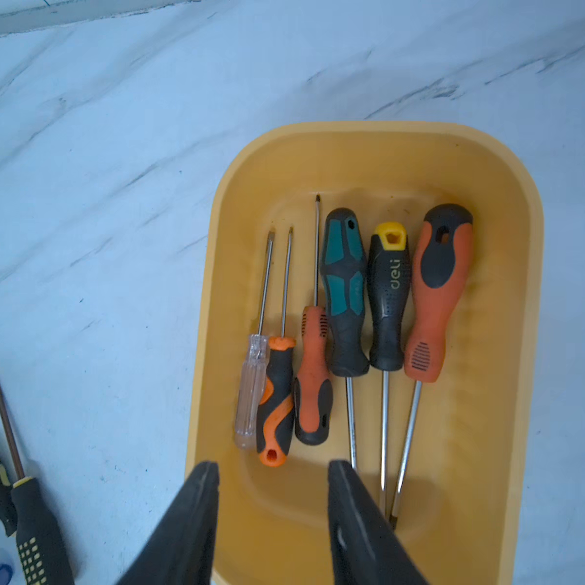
Operator: The gripper should point straight at the teal screwdriver at [341, 259]. How far must it move in each in-plane direction? Reply in plain English.
Robot: Depth aside, aligning with the teal screwdriver at [341, 259] needs a move of 40 millimetres right and 15 millimetres up.
Operator: Give the horizontal offset in the image from the fingertips to the yellow-orange plastic storage box at [387, 169]. Reply in plain English.
Robot: Compared with the fingertips, the yellow-orange plastic storage box at [387, 169] sits off to the side by 68 millimetres right.
Operator: How far up or down in the gripper frame must the TCP shift to be aligned with the yellow-orange plastic storage box at [387, 169]? Reply in plain English.
Robot: The gripper-frame vertical offset from the gripper line to the yellow-orange plastic storage box at [387, 169] comes out to 61 millimetres up.
Operator: how far till the fingertips are even with the teal screwdriver at [341, 259]
Reply in plain English.
Robot: Looking down the gripper's axis, the fingertips are behind the teal screwdriver at [341, 259] by 126 millimetres.
Operator: How much does the wrist need to advance for the fingertips to be even with the yellow-orange plastic storage box at [387, 169]? Reply in plain English.
Robot: The forward distance from the fingertips along the gripper's pointing direction to the yellow-orange plastic storage box at [387, 169] is 148 millimetres.
